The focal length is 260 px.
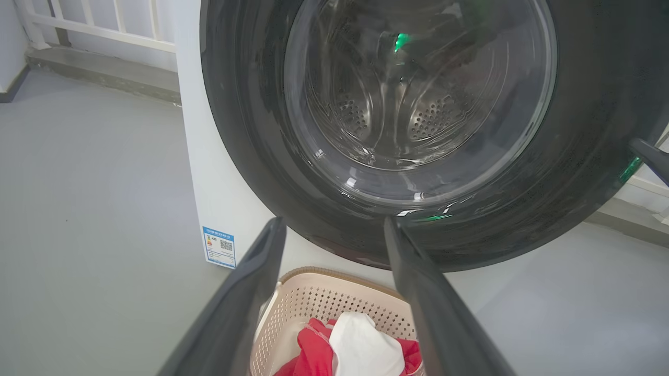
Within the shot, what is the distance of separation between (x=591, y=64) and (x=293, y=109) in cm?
32.3

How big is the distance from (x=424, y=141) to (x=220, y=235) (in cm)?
41.7

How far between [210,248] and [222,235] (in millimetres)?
65

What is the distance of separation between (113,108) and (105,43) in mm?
340

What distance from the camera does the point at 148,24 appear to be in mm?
1013

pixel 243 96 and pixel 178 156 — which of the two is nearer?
pixel 243 96

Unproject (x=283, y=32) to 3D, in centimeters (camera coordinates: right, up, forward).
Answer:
(-6.0, 17.3, 29.0)

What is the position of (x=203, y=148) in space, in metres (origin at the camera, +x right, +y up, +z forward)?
(-0.207, 0.052, 0.397)

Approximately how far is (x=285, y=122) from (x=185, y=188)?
1.930 feet

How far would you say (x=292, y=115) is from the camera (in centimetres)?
35.2

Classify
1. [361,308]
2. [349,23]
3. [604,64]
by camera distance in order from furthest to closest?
[361,308], [349,23], [604,64]

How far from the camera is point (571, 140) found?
0.862 feet

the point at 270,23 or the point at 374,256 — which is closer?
the point at 270,23

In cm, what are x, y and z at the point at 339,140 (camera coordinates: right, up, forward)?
(0.8, 6.2, 38.9)

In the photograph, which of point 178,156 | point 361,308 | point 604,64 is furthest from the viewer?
point 178,156

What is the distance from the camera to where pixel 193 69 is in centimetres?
32.8

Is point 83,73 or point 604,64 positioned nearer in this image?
point 604,64

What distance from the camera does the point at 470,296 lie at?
1.497ft

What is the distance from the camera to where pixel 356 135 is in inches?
15.22

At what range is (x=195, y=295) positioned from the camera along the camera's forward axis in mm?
516

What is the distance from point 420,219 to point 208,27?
0.354m

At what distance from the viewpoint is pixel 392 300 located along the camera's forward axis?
1.458ft

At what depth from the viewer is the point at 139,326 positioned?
17.65 inches
